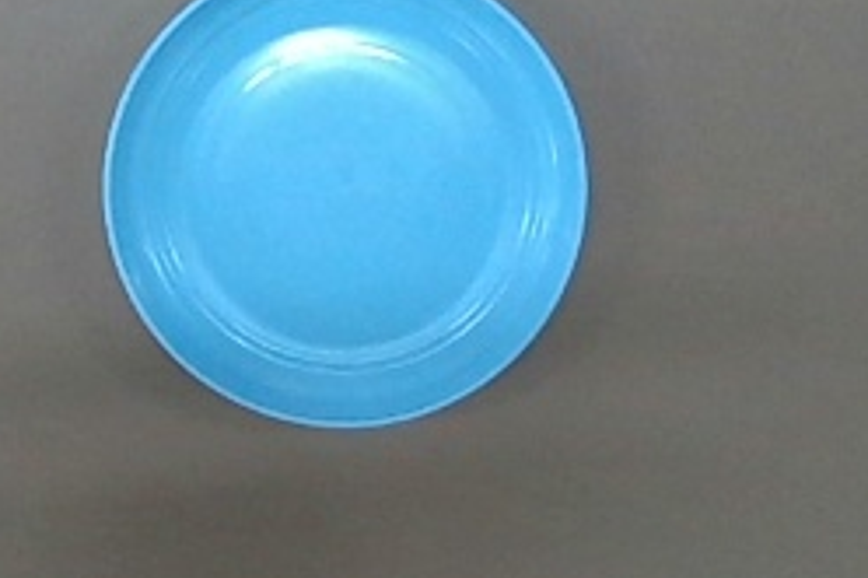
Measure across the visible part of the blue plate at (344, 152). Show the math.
Real span ≈ 19.6 cm
Edge pixels: (106, 189), (586, 189)
Span in pixels = 586 − 106 = 480 px
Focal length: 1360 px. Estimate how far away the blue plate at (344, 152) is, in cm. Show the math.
Depth = focal length × real span / span in pixels = 1360 × 19.6 / 480 = 55.5 cm
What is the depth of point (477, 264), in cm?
57.2
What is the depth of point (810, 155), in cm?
57.7
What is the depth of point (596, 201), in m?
0.579
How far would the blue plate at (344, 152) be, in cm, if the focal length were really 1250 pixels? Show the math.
Depth = focal length × real span / span in pixels = 1250 × 19.6 / 480 = 51.0 cm
